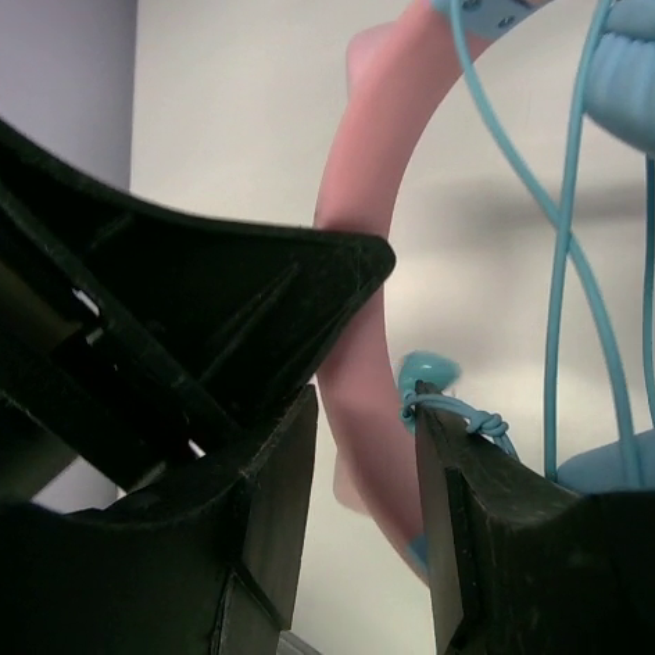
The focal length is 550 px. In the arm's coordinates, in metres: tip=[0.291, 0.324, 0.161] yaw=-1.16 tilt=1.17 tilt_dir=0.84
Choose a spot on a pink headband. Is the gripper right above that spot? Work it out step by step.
Pink headband: at (414, 68)
Where the gripper would land: (584, 392)
Error right in the picture: about 0.018 m (as if seen from straight overhead; perspective puts the point's pixel left of the landing spot)
Error up in the picture: about 0.088 m
Picture right, in the arm's axes = (cos(yaw), sin(yaw)) = (cos(-1.16), sin(-1.16)) = (0.399, -0.917)
Picture up, in the arm's axes = (-sin(yaw), cos(yaw)) = (0.917, 0.399)
Move = error right * picture right + error up * picture up = 0.018 * (0.399, -0.917) + 0.088 * (0.917, 0.399) = (0.088, 0.019) m
New position = tip + move = (0.291, 0.324) + (0.088, 0.019) = (0.379, 0.343) m
Distance to move = sqrt(0.088^2 + 0.019^2) = 0.090 m
Lined up (within 0.02 m)? 0.090 >= 0.02, so no
